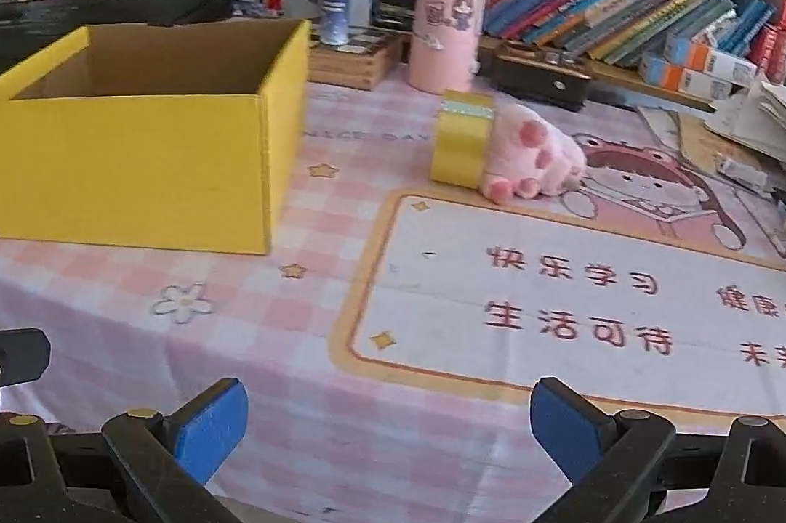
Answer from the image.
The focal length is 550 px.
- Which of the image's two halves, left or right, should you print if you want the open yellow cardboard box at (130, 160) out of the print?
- Right.
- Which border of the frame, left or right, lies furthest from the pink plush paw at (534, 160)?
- Left.
